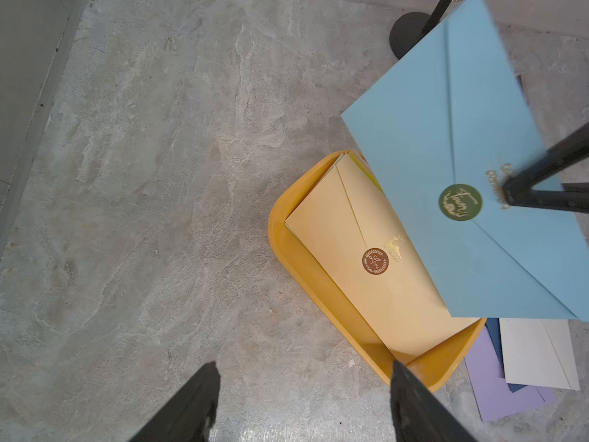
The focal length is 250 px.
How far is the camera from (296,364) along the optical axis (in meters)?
0.283

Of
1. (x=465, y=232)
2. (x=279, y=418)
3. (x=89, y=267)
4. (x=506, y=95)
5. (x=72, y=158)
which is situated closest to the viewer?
(x=506, y=95)

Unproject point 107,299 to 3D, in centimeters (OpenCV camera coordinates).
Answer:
(-21.2, 8.4, 28.9)

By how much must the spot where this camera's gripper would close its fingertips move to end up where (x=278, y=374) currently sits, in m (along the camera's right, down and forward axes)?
(-0.022, 0.111, 0.186)

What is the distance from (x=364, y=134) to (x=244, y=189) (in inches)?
7.13

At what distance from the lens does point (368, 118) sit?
8.05 inches

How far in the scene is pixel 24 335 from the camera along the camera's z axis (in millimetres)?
273

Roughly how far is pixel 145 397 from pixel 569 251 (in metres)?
0.400

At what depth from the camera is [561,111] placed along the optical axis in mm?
429

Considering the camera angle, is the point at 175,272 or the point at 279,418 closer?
the point at 279,418

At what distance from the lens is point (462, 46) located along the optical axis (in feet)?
0.517

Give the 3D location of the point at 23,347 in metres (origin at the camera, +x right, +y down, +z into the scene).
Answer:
(-0.286, 0.126, 0.270)

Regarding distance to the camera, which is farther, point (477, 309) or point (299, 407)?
point (299, 407)

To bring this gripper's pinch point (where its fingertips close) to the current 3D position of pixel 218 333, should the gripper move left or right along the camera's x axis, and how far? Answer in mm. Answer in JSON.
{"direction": "left", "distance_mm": 92}

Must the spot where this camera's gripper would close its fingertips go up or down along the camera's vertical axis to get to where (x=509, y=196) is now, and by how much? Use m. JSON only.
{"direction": "up", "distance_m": 0.070}

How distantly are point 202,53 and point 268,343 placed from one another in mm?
404

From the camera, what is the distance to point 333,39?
16.74 inches

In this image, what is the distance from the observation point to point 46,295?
0.286m

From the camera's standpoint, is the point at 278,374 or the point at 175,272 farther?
the point at 175,272

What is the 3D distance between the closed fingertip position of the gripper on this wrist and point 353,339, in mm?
168

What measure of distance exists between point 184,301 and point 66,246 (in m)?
0.152

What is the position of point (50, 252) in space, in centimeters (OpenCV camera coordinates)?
(-28.2, 3.5, 29.9)

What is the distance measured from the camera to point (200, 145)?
351 mm

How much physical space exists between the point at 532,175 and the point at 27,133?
0.547 metres

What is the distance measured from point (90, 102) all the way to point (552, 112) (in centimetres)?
74.2

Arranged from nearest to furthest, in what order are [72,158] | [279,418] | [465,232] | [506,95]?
1. [506,95]
2. [465,232]
3. [279,418]
4. [72,158]

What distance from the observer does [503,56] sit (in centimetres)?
14.9
